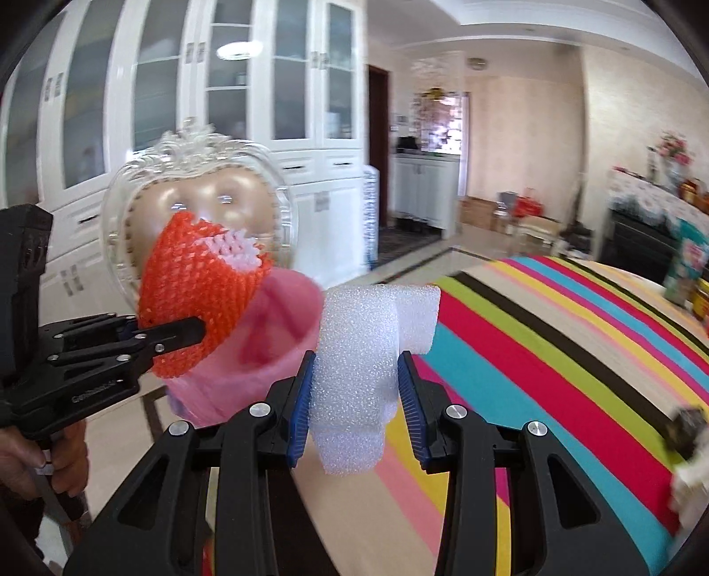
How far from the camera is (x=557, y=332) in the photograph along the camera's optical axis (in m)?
0.318

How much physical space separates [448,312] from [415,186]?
3053 millimetres

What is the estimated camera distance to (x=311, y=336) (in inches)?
11.03

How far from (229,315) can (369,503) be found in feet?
0.537

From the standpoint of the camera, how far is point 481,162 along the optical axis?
11.439ft

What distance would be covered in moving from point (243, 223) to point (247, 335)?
0.323 m

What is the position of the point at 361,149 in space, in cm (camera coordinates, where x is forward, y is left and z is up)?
(174.2, -2.8, 100.8)

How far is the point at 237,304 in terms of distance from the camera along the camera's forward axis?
15.9 cm

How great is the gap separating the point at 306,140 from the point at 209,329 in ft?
5.168

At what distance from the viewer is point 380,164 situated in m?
3.097

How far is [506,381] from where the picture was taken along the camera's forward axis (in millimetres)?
252

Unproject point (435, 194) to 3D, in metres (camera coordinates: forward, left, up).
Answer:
(2.938, -0.908, 1.134)

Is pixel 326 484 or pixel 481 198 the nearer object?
pixel 326 484

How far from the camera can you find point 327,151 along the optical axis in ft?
5.087

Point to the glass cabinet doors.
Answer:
(231, 71)

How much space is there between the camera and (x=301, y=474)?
0.570 feet

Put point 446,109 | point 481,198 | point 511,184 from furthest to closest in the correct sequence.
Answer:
1. point 481,198
2. point 511,184
3. point 446,109

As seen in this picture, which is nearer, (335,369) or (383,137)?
(335,369)
